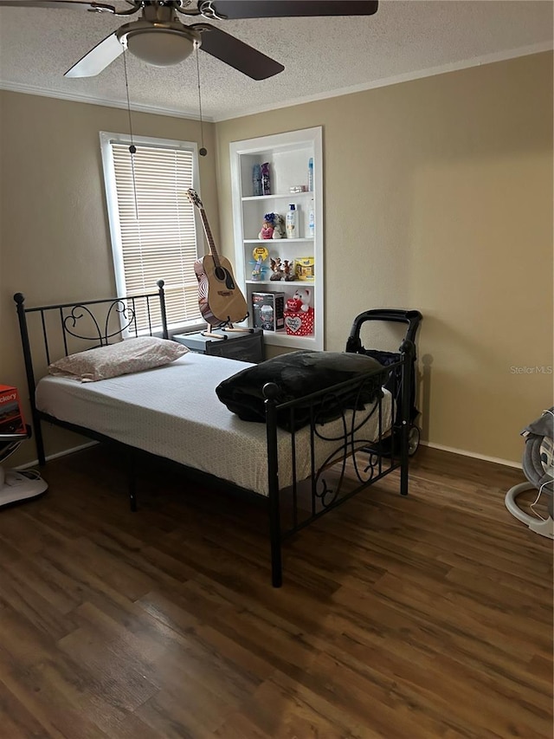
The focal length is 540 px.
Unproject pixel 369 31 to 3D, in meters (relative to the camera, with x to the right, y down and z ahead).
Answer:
(0.43, -1.59, 2.53)

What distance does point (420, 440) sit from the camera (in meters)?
3.74

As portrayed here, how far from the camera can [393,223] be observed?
11.7 feet

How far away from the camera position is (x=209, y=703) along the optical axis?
5.81 feet

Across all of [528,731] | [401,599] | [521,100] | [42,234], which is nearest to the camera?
[528,731]

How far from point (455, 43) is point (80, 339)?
2.91m

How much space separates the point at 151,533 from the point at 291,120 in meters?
3.01

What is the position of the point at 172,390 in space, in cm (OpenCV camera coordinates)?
(-58, 12, 301)

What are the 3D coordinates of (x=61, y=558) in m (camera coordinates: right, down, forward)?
(-1.05, 0.91, 2.61)

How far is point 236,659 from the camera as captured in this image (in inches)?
76.7

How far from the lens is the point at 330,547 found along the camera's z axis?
8.54 ft

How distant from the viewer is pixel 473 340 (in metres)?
3.37

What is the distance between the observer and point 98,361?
3.37m

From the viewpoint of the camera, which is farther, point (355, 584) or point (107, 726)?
point (355, 584)

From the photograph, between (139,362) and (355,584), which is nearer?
(355,584)

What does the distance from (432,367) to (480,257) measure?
0.77 m

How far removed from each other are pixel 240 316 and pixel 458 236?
1.71 m

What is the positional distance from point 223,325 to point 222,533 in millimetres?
1900

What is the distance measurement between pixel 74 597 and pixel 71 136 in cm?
284

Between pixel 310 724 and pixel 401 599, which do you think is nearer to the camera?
pixel 310 724

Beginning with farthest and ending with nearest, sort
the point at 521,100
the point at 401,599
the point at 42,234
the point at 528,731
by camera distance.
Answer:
the point at 42,234, the point at 521,100, the point at 401,599, the point at 528,731

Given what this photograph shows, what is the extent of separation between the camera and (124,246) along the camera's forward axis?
3982 mm

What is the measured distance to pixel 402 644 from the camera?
2008 millimetres
